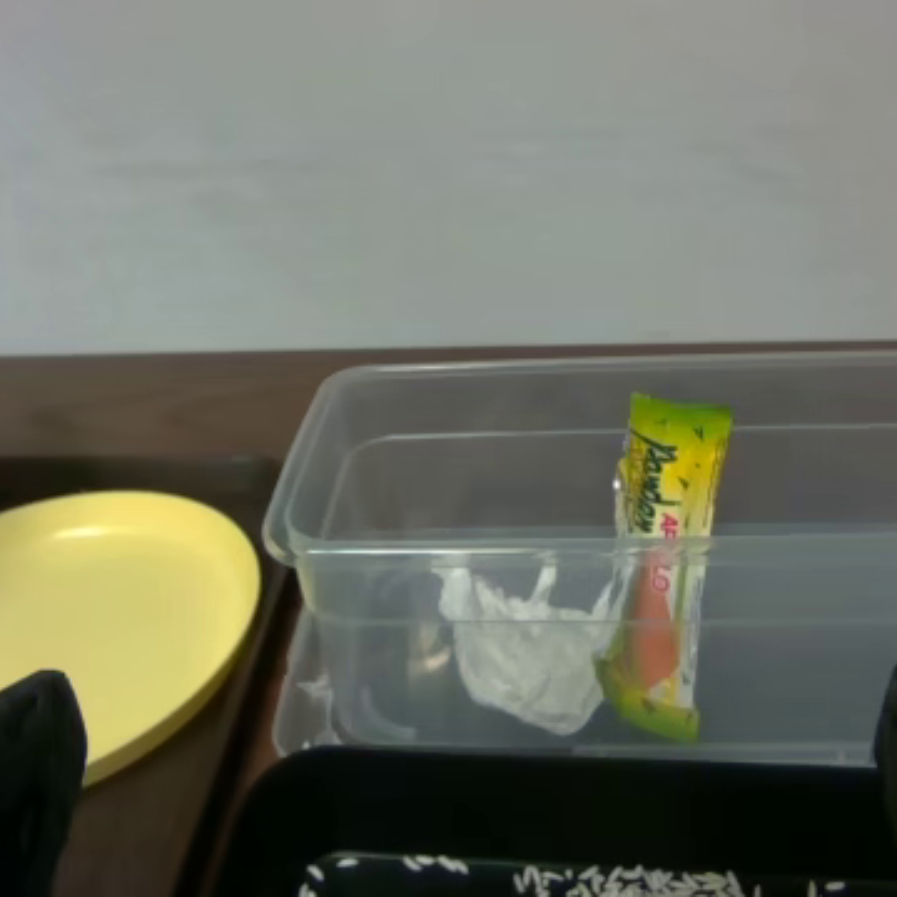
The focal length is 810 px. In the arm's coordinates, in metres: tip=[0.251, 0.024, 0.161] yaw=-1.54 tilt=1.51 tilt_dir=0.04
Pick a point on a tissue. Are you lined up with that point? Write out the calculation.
Tissue: at (509, 646)
Where the gripper would land if it went straight down: below the picture
Gap right in the picture ~ 0.007 m
Gap up in the picture ~ 0.134 m
Picture right, in the arm's axes = (cos(yaw), sin(yaw)) = (cos(-1.54), sin(-1.54)) = (0.031, -1.000)
Picture up, in the arm's axes = (-sin(yaw), cos(yaw)) = (1.000, 0.031)
Move = gap right * picture right + gap up * picture up = 0.007 * (0.031, -1.000) + 0.134 * (1.000, 0.031) = (0.134, -0.003) m
Target = tip + move = (0.251, 0.024) + (0.134, -0.003) = (0.385, 0.021) m
Distance to move = sqrt(0.134**2 + (-0.003)**2) = 0.134 m
Lined up (within 0.02 m)? 0.134 >= 0.02, so no
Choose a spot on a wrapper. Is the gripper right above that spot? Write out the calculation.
Wrapper: at (671, 561)
Where the gripper would land if it went straight down: below the picture
Gap right in the picture ~ 0.056 m
Gap up in the picture ~ 0.127 m
Picture right, in the arm's axes = (cos(yaw), sin(yaw)) = (cos(-1.54), sin(-1.54)) = (0.031, -1.000)
Picture up, in the arm's axes = (-sin(yaw), cos(yaw)) = (1.000, 0.031)
Move = gap right * picture right + gap up * picture up = 0.056 * (0.031, -1.000) + 0.127 * (1.000, 0.031) = (0.129, -0.052) m
Target = tip + move = (0.251, 0.024) + (0.129, -0.052) = (0.380, -0.028) m
Distance to move = sqrt(0.129**2 + (-0.052)**2) = 0.139 m
Lined up (within 0.02 m)? 0.139 >= 0.02, so no
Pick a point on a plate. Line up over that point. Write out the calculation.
Plate: at (26, 611)
Where the gripper would land if it went straight down: below the picture
Gap right in the picture ~ -0.212 m
Gap up in the picture ~ 0.220 m
Picture right, in the arm's axes = (cos(yaw), sin(yaw)) = (cos(-1.54), sin(-1.54)) = (0.031, -1.000)
Picture up, in the arm's axes = (-sin(yaw), cos(yaw)) = (1.000, 0.031)
Move = gap right * picture right + gap up * picture up = -0.212 * (0.031, -1.000) + 0.220 * (1.000, 0.031) = (0.213, 0.219) m
Target = tip + move = (0.251, 0.024) + (0.213, 0.219) = (0.464, 0.243) m
Distance to move = sqrt(0.213**2 + 0.219**2) = 0.305 m
Already lined up (within 0.02 m)? 0.305 >= 0.02, so no
